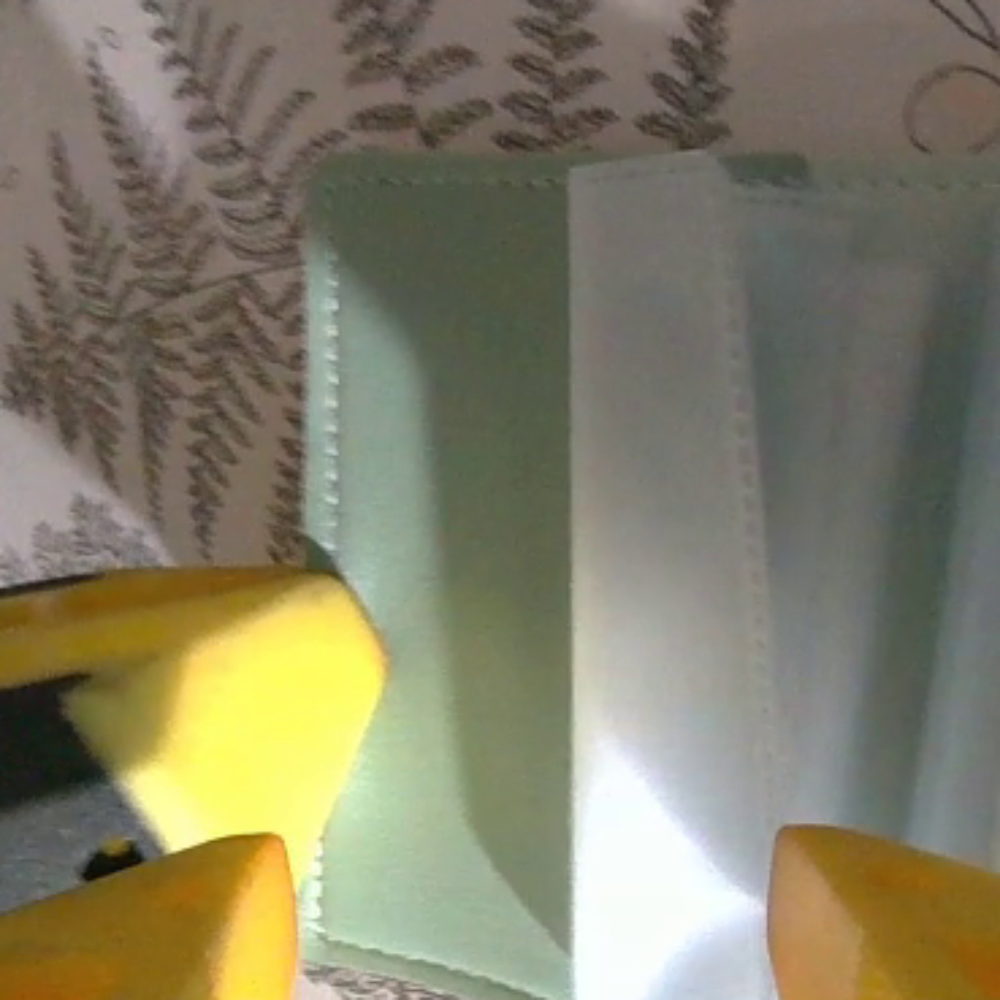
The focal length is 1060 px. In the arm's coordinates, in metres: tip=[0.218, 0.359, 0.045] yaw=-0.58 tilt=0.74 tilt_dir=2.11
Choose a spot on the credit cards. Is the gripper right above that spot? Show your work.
Credit cards: at (920, 565)
Spot straight below the gripper: (625, 825)
Offset right in the picture ~ 0.024 m
Offset up in the picture ~ 0.028 m
Picture right, in the arm's axes = (cos(yaw), sin(yaw)) = (cos(-0.58), sin(-0.58)) = (0.836, -0.548)
Picture up, in the arm's axes = (-sin(yaw), cos(yaw)) = (0.548, 0.836)
Move = offset right * picture right + offset up * picture up = 0.024 * (0.836, -0.548) + 0.028 * (0.548, 0.836) = (0.035, 0.010) m
New position = tip + move = (0.218, 0.359) + (0.035, 0.010) = (0.253, 0.369) m
Length of the move = sqrt(0.035**2 + 0.010**2) = 0.036 m
Lined up (within 0.02 m)? 0.036 >= 0.02, so no
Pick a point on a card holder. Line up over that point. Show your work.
Card holder: at (437, 559)
Spot straight below the gripper: (625, 825)
Offset right in the picture ~ -0.034 m
Offset up in the picture ~ 0.021 m
Picture right, in the arm's axes = (cos(yaw), sin(yaw)) = (cos(-0.58), sin(-0.58)) = (0.836, -0.548)
Picture up, in the arm's axes = (-sin(yaw), cos(yaw)) = (0.548, 0.836)
Move = offset right * picture right + offset up * picture up = -0.034 * (0.836, -0.548) + 0.021 * (0.548, 0.836) = (-0.017, 0.036) m
New position = tip + move = (0.218, 0.359) + (-0.017, 0.036) = (0.201, 0.395) m
Length of the move = sqrt((-0.017)**2 + 0.036**2) = 0.040 m
Lined up before moving (within 0.02 m)? 0.040 >= 0.02, so no
